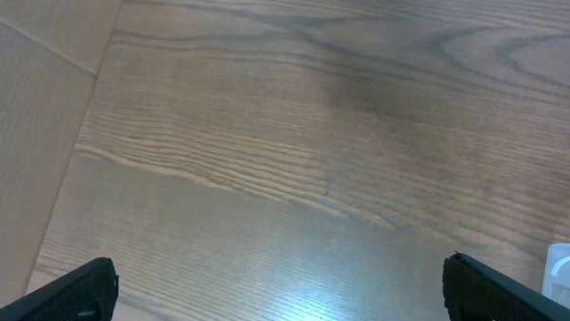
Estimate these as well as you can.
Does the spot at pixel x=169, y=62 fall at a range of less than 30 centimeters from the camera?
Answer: No
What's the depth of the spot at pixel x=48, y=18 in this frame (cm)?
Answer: 43.9 centimeters
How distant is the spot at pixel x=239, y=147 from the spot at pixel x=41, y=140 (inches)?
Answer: 11.8 inches
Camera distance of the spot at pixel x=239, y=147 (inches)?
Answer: 17.6 inches
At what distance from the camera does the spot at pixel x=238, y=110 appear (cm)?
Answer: 46.0 centimeters
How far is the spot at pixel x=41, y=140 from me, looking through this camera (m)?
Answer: 0.461 meters
